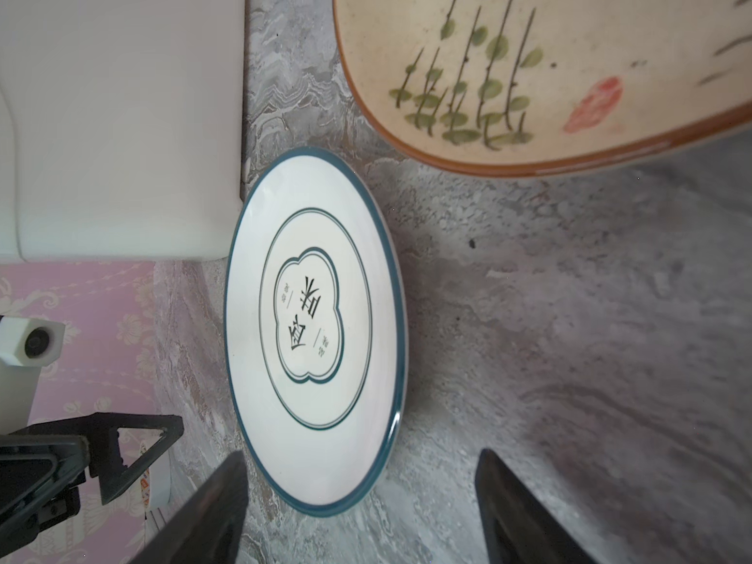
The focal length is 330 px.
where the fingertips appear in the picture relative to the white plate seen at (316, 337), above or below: below
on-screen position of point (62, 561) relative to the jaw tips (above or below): below
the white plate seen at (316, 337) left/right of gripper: left
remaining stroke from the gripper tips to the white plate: 9 centimeters
